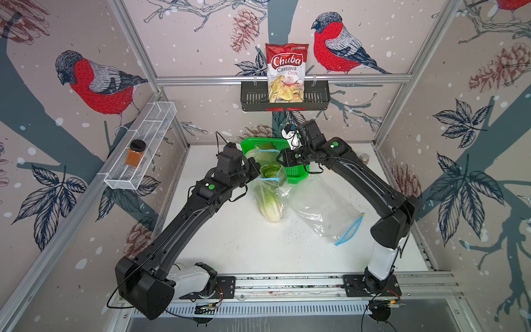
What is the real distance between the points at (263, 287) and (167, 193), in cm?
68.6
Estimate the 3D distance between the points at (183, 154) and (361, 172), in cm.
107.9
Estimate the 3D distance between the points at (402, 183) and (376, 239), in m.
0.682
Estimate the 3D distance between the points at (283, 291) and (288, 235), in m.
0.208
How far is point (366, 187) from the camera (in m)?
0.495
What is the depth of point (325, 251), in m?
0.834
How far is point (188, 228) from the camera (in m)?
0.450
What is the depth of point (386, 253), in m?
0.546
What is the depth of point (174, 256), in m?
0.432
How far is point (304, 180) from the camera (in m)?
0.994
